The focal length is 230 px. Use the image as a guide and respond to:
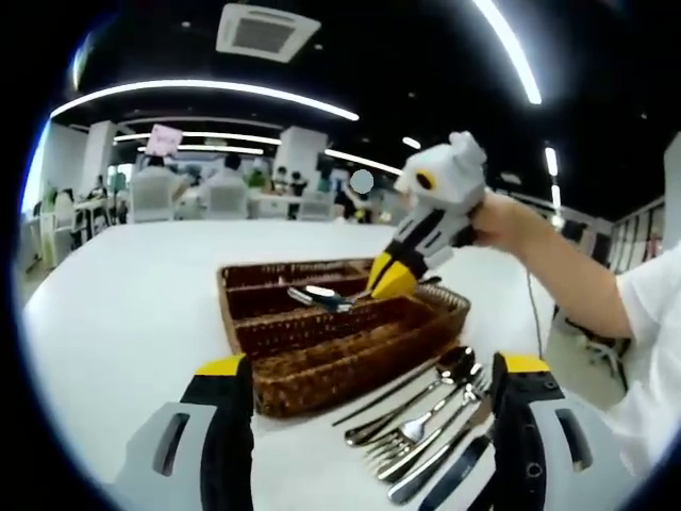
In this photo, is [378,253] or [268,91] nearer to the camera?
[378,253]

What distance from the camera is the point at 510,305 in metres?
0.47

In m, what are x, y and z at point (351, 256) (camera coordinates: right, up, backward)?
(-0.029, 0.016, -0.656)

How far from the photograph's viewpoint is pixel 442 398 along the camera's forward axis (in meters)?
0.20

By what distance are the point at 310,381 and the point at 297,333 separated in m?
0.09

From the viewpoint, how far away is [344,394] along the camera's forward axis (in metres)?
0.18

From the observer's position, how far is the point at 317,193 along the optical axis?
2824 millimetres

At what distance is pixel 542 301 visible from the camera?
0.53 m

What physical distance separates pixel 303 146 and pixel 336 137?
2.072ft

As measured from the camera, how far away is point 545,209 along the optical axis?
3.28 metres

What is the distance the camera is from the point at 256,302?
0.28 meters

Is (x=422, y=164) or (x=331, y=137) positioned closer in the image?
(x=422, y=164)

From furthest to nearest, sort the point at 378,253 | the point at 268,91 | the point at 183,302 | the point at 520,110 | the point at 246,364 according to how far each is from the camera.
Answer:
1. the point at 268,91
2. the point at 520,110
3. the point at 378,253
4. the point at 183,302
5. the point at 246,364

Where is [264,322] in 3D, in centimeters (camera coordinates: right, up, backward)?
(-9.8, -6.1, -20.7)

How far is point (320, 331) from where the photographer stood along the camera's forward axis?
25.8 cm

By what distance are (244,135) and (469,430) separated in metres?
4.56

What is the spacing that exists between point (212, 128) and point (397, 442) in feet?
15.59
